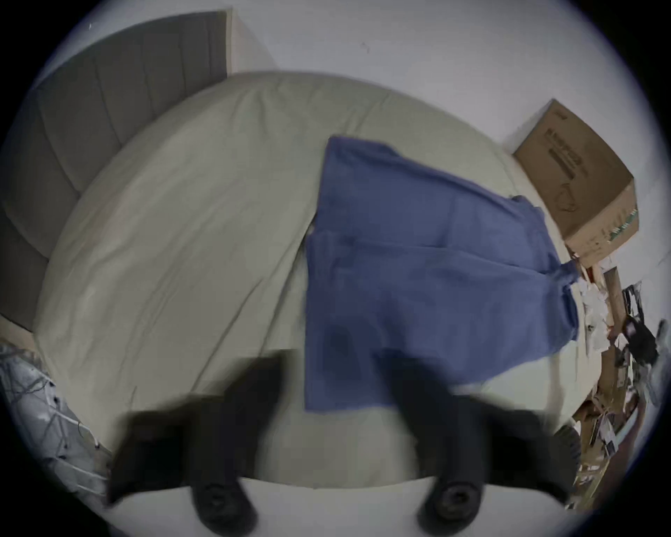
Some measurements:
The spot at (x=231, y=276) vs the spot at (x=285, y=164): is the first one farther from the camera?
no

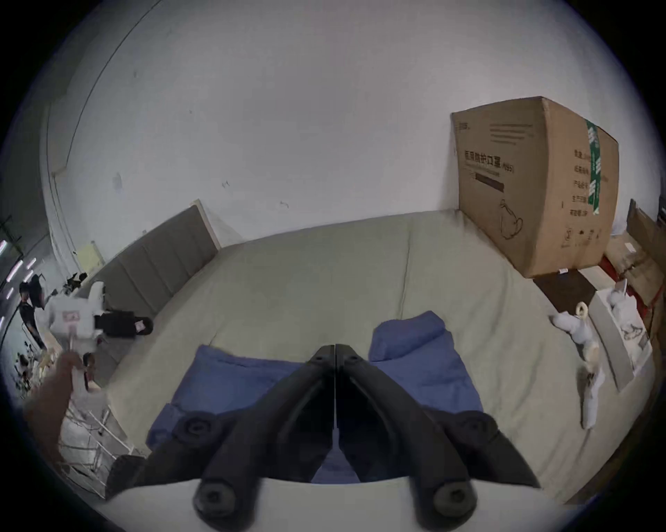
The spot at (x=339, y=336) vs the spot at (x=269, y=244): is the first one farther from the camera?
no

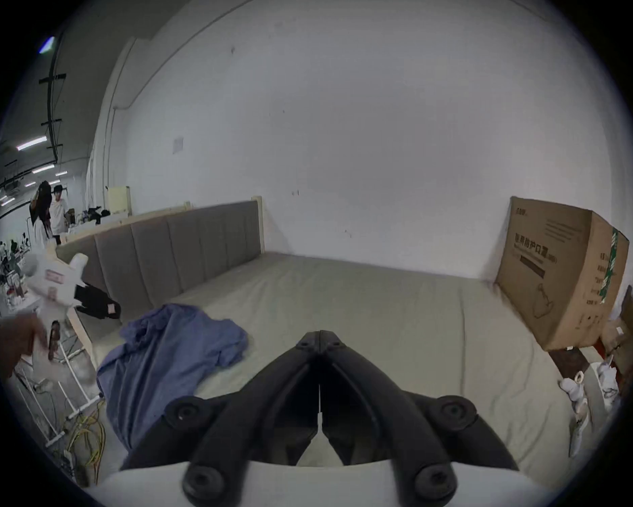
The spot at (x=363, y=135) vs the spot at (x=239, y=117): is the first one farther from the camera?
no

